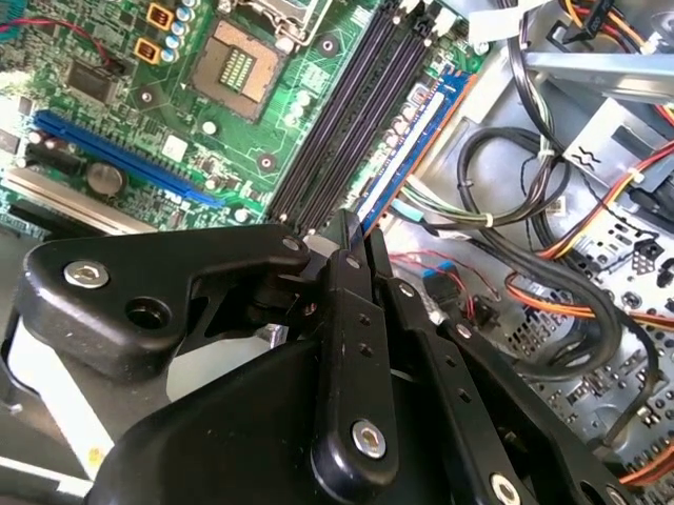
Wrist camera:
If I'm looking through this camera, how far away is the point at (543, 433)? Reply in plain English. In camera coordinates, the point at (543, 433) has a depth of 8.5 cm.
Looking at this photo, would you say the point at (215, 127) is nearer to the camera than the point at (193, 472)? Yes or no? no
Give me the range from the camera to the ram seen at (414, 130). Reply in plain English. The ram seen at (414, 130) sits 24.3 cm from the camera.
